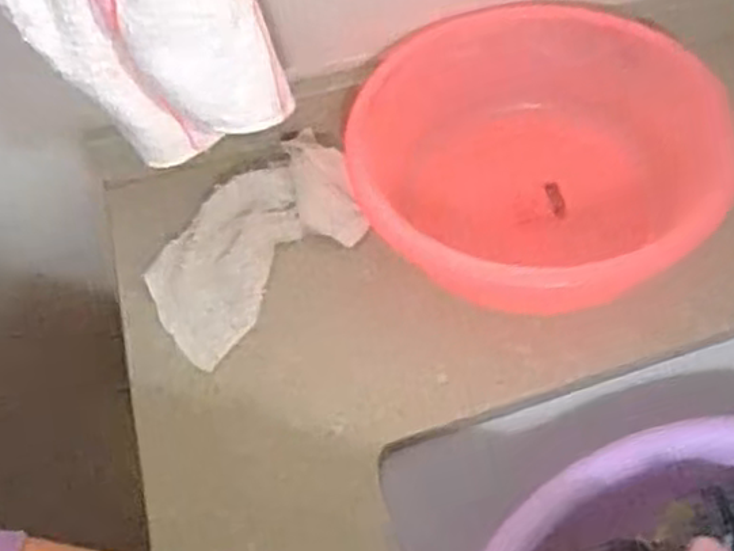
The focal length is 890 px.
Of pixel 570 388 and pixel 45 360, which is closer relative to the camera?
pixel 570 388

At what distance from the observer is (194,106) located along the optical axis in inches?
19.04

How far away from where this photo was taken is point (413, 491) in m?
0.557

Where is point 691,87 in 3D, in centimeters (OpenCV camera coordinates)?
(23.2, -13.5, 62.3)

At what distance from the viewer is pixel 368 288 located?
599 mm

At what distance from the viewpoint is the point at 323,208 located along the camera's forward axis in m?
0.629

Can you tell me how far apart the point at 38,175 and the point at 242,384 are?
0.813 feet

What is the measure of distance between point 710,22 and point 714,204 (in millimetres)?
267

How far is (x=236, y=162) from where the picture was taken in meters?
0.690

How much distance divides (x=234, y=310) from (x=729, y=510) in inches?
12.99

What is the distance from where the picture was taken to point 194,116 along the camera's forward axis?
490 mm

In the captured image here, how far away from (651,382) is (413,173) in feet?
0.699

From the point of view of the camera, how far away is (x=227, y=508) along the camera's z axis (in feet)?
1.725

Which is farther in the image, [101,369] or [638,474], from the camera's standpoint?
[101,369]

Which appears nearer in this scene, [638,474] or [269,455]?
[638,474]

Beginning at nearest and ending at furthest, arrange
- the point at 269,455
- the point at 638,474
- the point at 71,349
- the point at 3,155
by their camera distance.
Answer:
the point at 638,474, the point at 269,455, the point at 3,155, the point at 71,349

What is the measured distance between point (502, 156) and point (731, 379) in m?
0.222

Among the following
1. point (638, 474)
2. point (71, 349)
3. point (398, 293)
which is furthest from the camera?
point (71, 349)

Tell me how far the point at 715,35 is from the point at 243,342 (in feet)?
1.488

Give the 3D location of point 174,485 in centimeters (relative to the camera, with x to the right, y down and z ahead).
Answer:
(-11.0, 12.1, 53.0)

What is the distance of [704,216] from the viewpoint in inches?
19.87

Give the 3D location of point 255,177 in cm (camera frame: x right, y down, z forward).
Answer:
(-7.7, -6.9, 64.1)

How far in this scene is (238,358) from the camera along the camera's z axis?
22.89 inches
